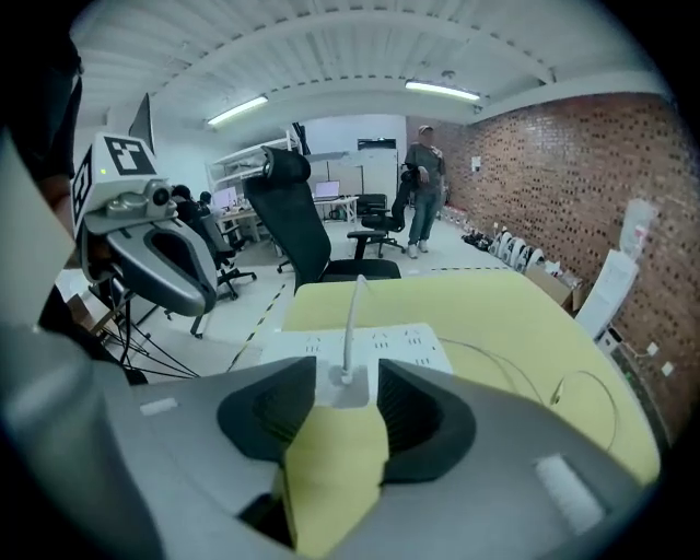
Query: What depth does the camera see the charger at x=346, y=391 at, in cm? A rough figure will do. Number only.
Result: 14
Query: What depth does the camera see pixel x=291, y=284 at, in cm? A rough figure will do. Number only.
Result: 170
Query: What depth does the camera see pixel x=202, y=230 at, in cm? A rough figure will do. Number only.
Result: 113
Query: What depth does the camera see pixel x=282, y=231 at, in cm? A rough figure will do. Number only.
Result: 60
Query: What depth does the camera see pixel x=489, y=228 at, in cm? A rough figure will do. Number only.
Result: 245
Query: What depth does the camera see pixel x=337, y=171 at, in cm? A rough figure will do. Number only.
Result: 379
